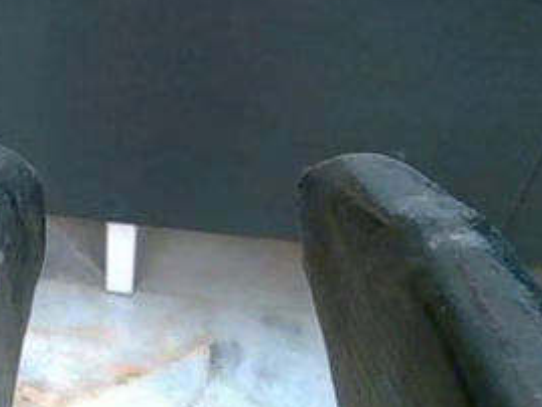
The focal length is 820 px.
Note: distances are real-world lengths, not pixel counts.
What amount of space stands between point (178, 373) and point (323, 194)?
3.278 ft

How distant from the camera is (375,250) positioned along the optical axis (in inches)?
3.09

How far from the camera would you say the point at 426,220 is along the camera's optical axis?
0.248 feet

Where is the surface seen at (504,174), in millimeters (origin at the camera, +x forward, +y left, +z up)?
(876, -230, 30)

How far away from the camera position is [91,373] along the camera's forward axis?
103.2 centimetres

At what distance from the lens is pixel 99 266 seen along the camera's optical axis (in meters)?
1.17

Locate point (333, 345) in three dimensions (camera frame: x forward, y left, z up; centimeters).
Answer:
(9.4, -0.7, -1.6)

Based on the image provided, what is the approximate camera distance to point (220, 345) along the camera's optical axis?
110.9 centimetres

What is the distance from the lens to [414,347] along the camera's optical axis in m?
0.07

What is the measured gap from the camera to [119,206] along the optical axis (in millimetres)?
893

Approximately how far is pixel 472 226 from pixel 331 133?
767 millimetres

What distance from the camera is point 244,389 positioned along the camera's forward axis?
1.06m

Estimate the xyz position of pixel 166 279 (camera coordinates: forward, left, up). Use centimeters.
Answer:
(117.9, 15.4, -10.9)

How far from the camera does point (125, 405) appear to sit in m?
1.01
